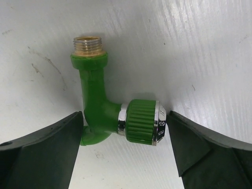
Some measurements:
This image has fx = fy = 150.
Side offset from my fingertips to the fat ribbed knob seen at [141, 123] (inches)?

Measured left/right from the fingertips, the fat ribbed knob seen at [141, 123] sits 0.5 inches to the right.

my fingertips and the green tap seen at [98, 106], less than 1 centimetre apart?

Nope

